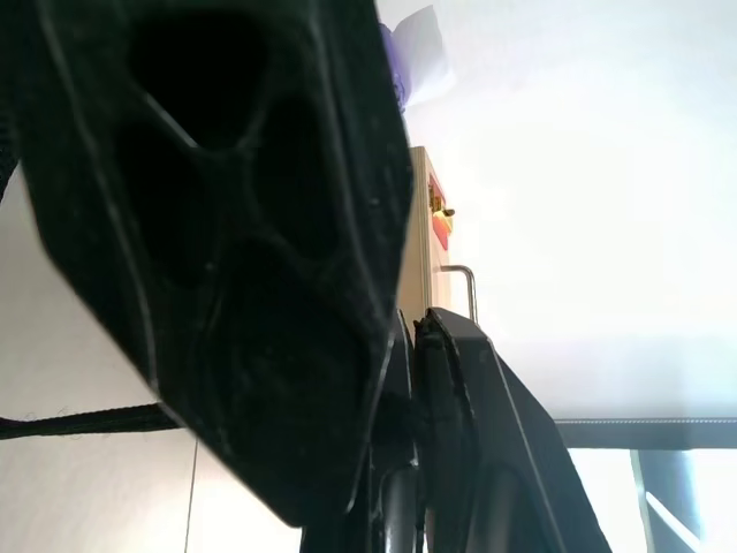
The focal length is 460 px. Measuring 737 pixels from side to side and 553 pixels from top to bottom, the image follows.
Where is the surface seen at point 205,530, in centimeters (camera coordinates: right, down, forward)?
(-9.7, 15.7, 27.8)

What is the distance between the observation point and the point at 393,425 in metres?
0.06

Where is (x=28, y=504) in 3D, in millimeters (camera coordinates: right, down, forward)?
(-137, 93, 184)

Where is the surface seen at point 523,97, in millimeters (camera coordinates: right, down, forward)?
(266, -298, 751)

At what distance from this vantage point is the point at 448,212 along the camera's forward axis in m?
0.46

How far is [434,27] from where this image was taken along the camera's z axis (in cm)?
56.1

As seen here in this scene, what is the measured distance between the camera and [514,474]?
55 mm

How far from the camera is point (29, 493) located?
184 millimetres

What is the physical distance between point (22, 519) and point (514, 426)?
0.21 m

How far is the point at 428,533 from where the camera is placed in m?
0.06

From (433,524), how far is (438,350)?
0.080 ft

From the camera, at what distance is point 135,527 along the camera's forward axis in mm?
231

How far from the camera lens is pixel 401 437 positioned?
0.208 feet

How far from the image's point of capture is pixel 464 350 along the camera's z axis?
69 millimetres
